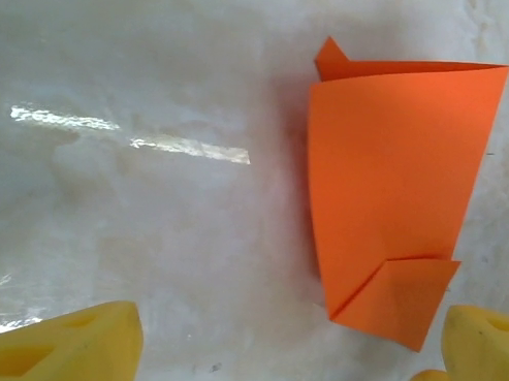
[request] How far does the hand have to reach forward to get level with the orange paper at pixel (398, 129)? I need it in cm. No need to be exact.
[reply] Approximately 7 centimeters.
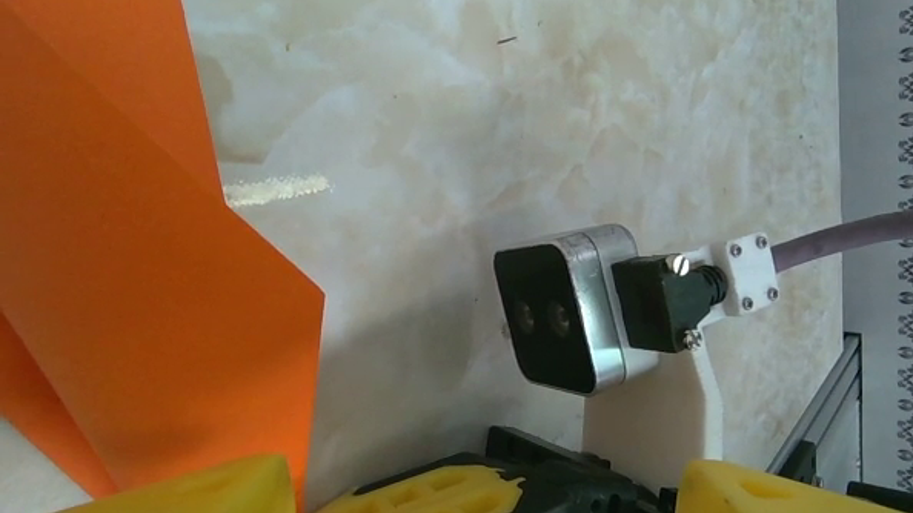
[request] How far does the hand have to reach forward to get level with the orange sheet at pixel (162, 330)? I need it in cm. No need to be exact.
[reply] Approximately 2 centimeters.
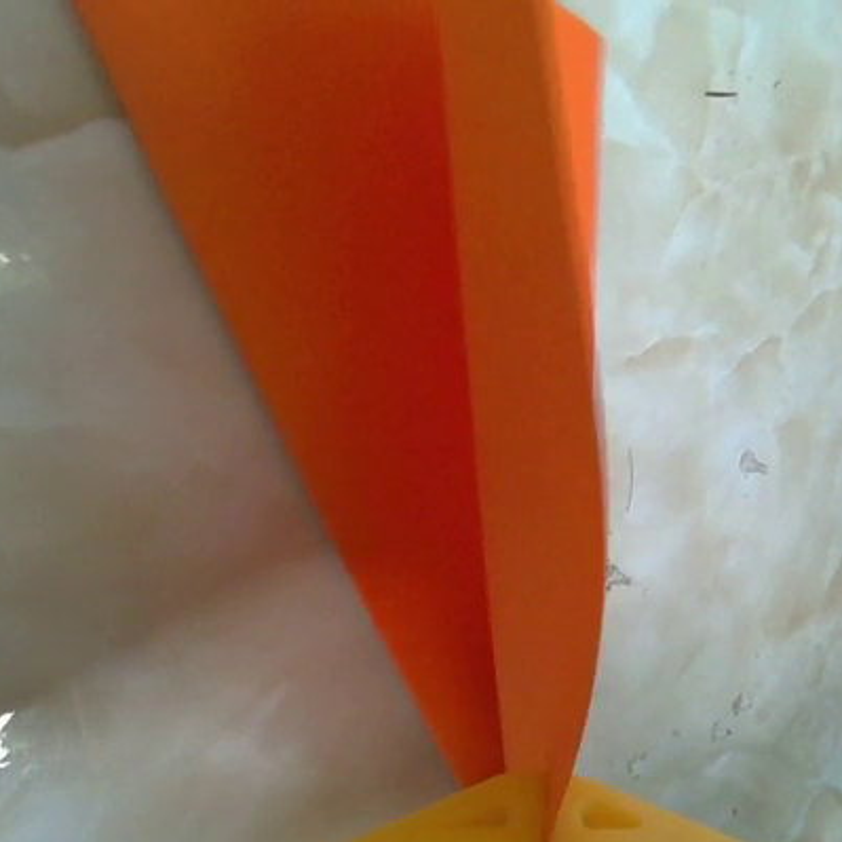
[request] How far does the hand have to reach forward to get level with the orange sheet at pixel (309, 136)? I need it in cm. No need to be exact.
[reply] Approximately 4 centimeters.
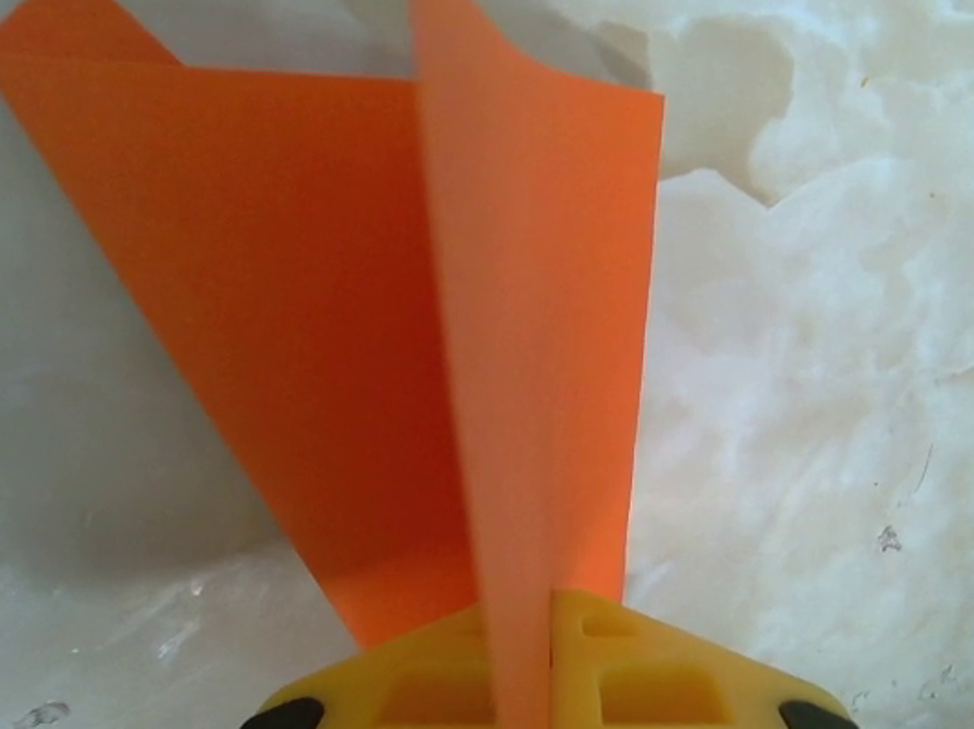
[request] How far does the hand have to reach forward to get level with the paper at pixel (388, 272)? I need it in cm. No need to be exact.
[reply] Approximately 2 centimeters.
